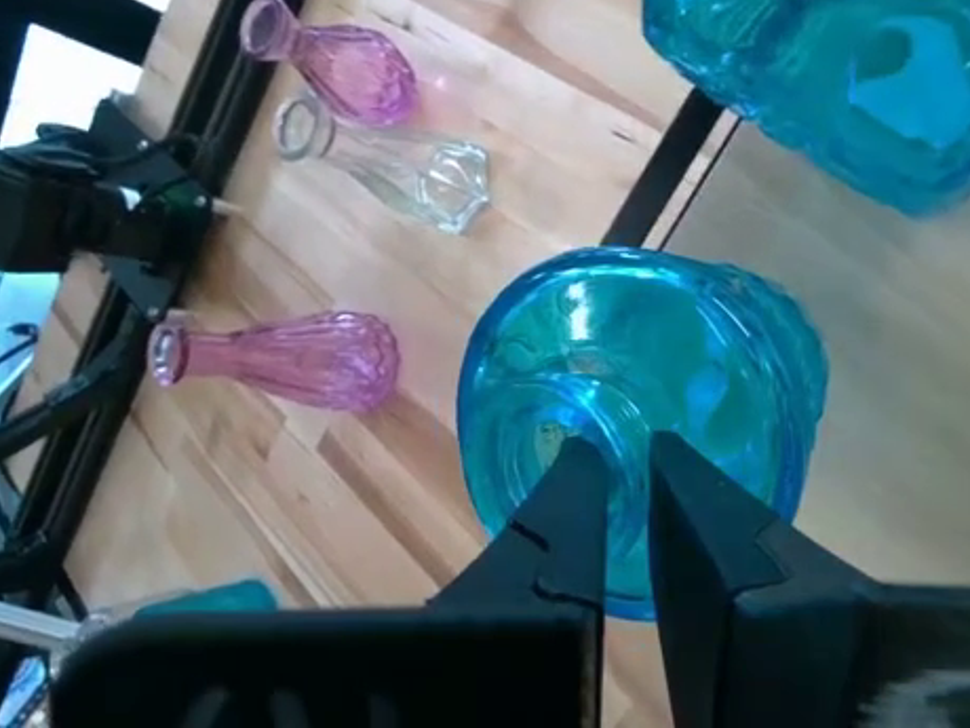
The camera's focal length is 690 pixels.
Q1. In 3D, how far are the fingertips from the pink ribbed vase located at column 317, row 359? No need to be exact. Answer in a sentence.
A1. The straight-line distance between the gripper tips and the pink ribbed vase located at column 317, row 359 is 36 cm.

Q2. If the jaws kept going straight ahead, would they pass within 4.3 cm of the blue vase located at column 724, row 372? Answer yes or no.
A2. yes

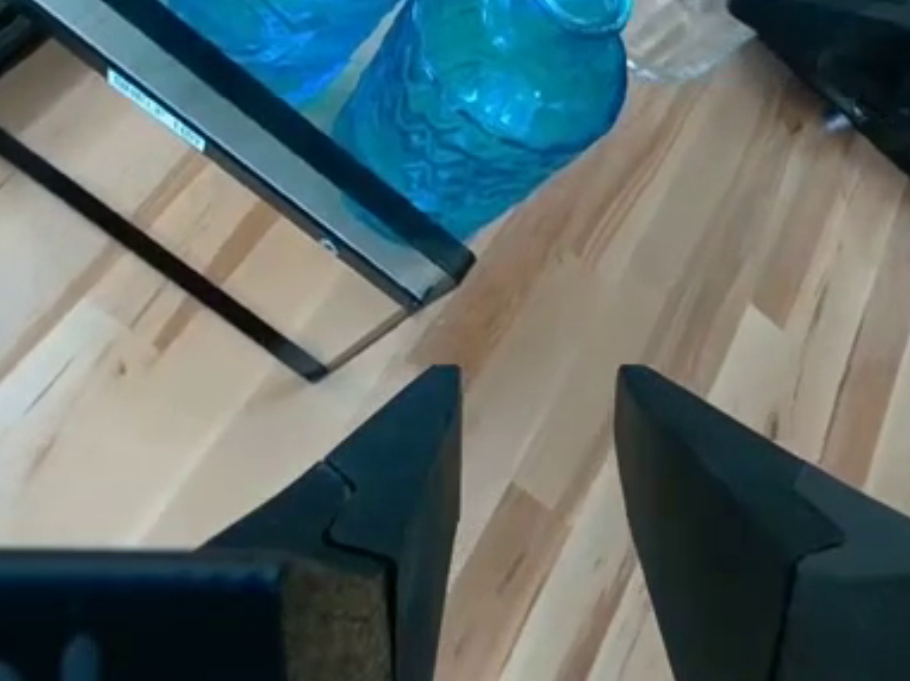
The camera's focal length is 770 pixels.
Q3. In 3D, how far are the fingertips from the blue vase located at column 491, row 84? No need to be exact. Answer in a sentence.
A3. The straight-line distance between the gripper tips and the blue vase located at column 491, row 84 is 10 cm.

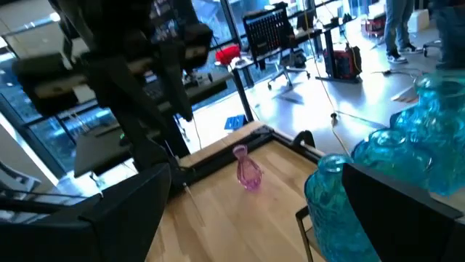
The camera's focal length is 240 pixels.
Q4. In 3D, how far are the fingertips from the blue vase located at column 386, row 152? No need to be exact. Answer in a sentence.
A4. The straight-line distance between the gripper tips and the blue vase located at column 386, row 152 is 17 cm.

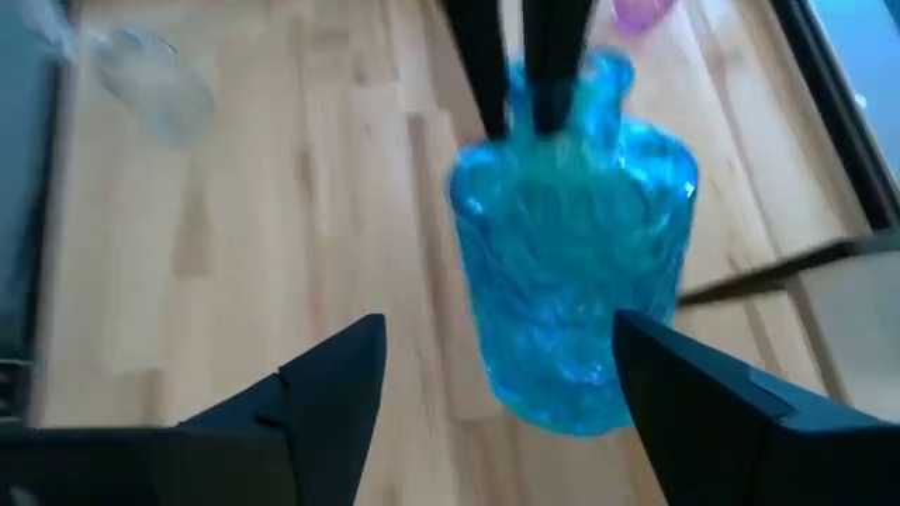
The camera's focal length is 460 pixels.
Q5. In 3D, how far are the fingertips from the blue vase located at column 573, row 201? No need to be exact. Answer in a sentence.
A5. The straight-line distance between the gripper tips and the blue vase is 3 cm.

